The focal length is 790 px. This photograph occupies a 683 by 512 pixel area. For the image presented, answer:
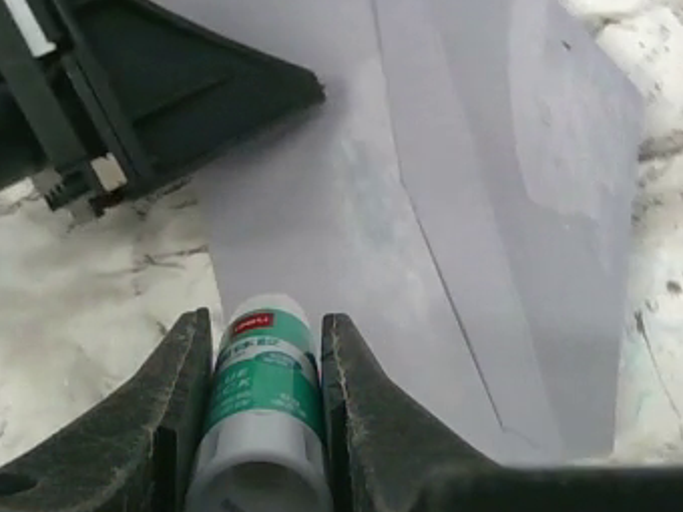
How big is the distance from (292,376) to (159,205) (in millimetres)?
216

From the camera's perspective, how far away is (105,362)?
13.03 inches

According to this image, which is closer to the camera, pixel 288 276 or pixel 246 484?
pixel 246 484

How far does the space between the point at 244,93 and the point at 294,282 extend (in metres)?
0.077

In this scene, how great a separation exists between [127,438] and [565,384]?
0.214 metres

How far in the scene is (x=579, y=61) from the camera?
0.914 feet

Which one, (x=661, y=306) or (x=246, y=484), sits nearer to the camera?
(x=246, y=484)

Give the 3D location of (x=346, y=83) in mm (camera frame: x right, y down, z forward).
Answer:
(2, -67, 302)

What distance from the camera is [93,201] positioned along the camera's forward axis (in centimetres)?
24.1

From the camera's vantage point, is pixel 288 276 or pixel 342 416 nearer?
pixel 342 416

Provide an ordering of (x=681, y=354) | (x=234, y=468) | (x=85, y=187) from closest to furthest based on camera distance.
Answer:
(x=234, y=468)
(x=85, y=187)
(x=681, y=354)

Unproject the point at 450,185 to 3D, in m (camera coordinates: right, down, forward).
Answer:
(0.040, -0.026, 0.290)

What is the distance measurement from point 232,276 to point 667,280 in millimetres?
160

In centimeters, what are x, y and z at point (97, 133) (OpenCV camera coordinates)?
(-7.3, -3.7, 23.2)

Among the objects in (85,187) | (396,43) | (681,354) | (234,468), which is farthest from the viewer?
(396,43)

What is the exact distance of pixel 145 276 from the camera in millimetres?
326

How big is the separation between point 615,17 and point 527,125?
0.048 m

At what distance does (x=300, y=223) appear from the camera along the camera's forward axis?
0.999ft

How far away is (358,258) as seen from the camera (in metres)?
0.297

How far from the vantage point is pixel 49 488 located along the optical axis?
2.82 inches

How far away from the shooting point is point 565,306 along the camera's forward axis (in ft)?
0.909

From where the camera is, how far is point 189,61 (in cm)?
25.9

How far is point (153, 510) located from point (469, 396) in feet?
0.690
